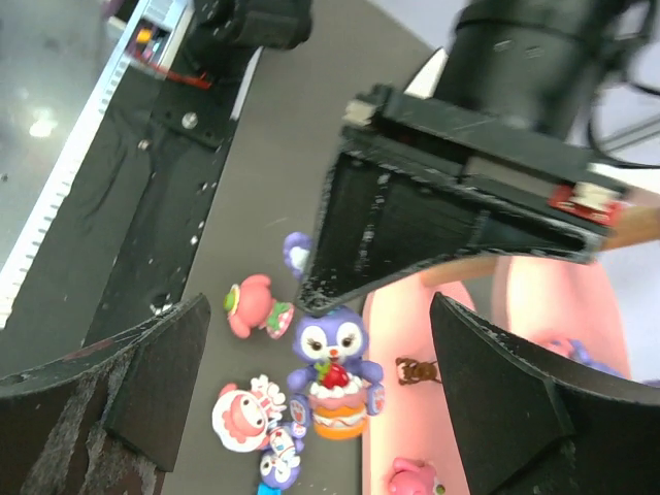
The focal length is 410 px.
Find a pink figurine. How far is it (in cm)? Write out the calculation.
Pixel: (251, 306)
Opposite edges: (234, 286), (279, 337)
Apparent size = √((279 − 234)² + (337 − 286)²) = 68 px
Real size ≈ 6.3 cm
Depth = focal length × real size ÷ apparent size = 410 × 6.3 ÷ 68 = 38.0 cm
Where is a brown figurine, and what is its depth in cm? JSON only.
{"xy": [414, 371], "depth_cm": 41.8}
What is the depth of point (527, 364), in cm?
8.7
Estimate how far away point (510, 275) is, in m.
0.310
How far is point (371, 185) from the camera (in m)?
0.164
